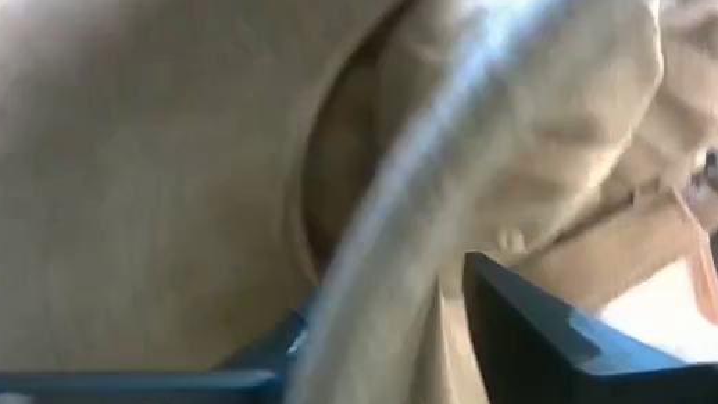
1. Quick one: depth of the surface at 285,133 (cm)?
roughly 20.3 cm
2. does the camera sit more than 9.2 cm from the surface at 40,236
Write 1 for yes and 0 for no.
1
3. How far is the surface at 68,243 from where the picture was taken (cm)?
roughly 19.4 cm
